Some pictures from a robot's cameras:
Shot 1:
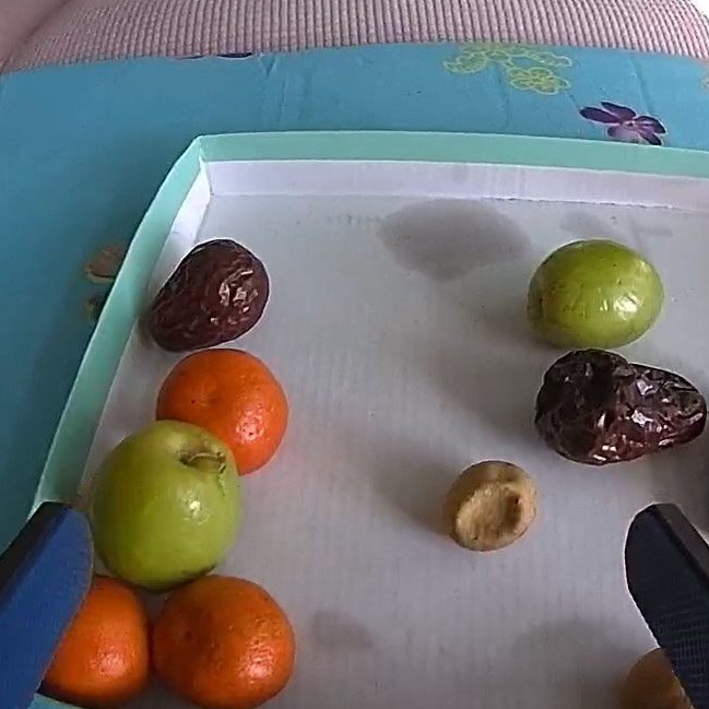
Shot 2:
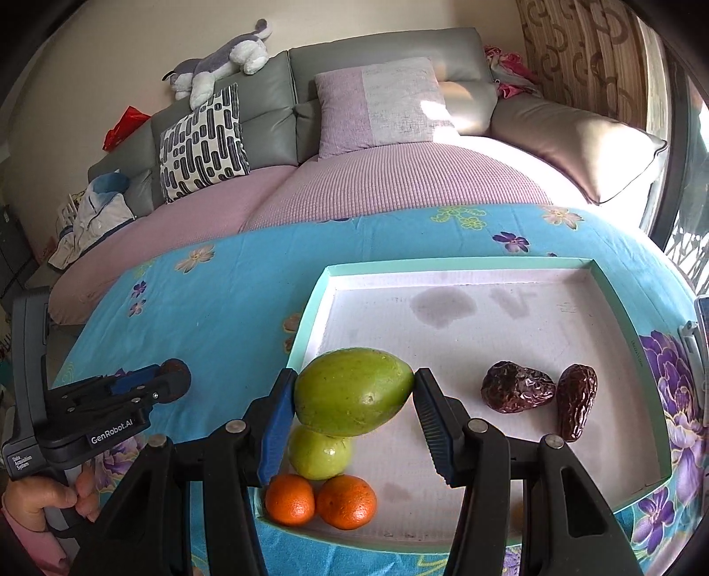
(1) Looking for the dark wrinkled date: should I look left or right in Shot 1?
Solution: left
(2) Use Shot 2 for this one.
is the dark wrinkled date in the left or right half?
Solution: right
